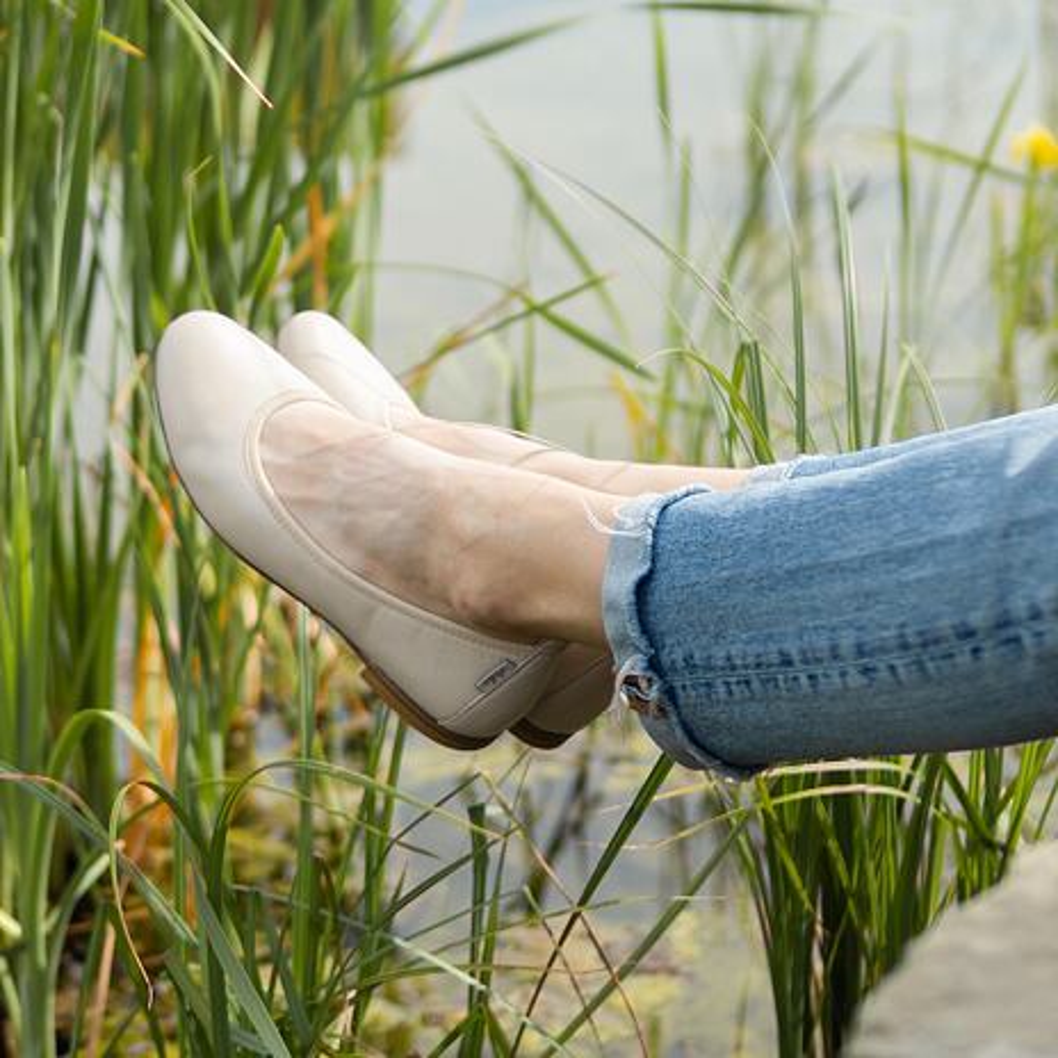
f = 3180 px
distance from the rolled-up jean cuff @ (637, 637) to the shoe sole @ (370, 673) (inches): 9
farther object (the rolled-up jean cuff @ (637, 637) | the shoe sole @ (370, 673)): shoe sole
